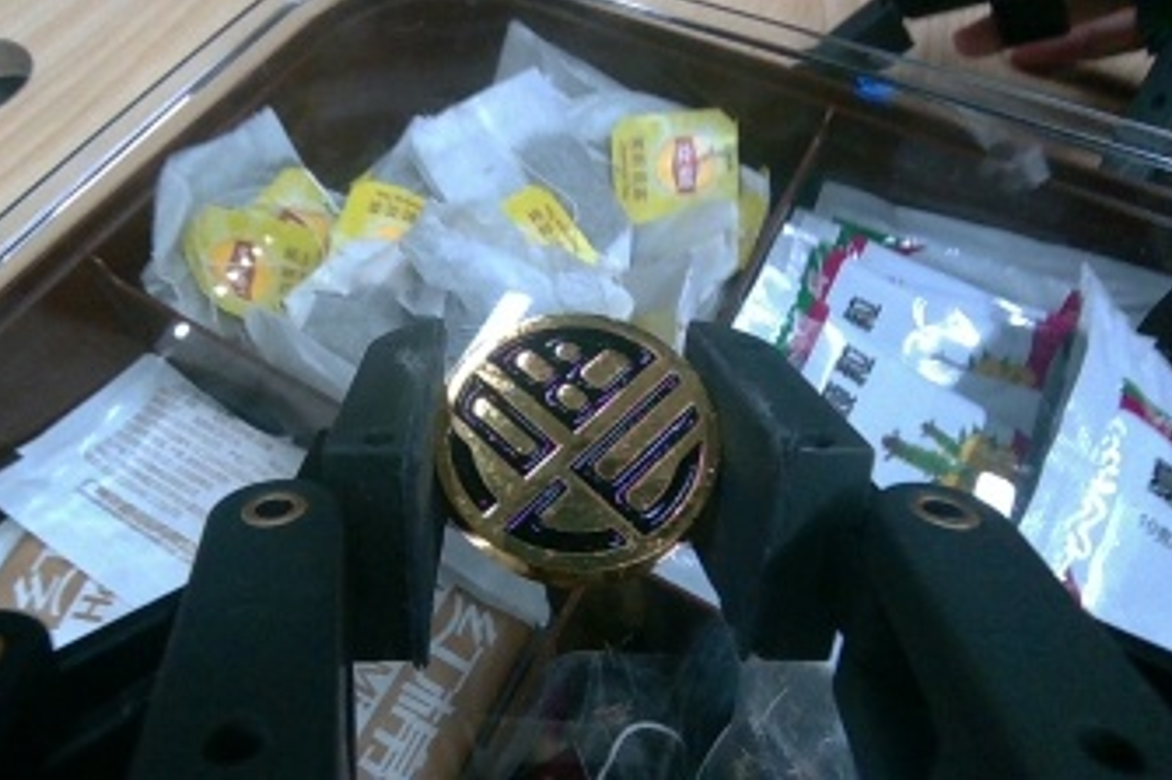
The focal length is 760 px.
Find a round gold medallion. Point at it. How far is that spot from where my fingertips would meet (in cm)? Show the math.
Where the fingertips would meet: at (558, 411), depth ≈ 11.4 cm
Round gold medallion: at (579, 456), depth ≈ 9.0 cm
Ahead = object depth − fingertip depth = 9.0 − 11.4 = -2.4 cm
Right of the fingertips ≈ 0.1 cm
Down from the fingertips ≈ 0.4 cm
Total distance = √(ahead² + right² + down²) = √((-2.4)² + 0.1² + 0.4²) = 2.4 cm
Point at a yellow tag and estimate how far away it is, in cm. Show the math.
Position in the image: (676, 159)
Edge pixels: (613, 171), (735, 160)
Span in pixels = √((735 − 613)² + (171 − 160)²) = 122 px
Physical span ≈ 3.2 cm
Depth = focal length × physical span / span in pixels = 760 × 3.2 / 122 = 19.9 cm
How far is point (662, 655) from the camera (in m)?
0.14
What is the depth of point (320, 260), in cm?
18.3
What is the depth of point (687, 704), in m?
0.13
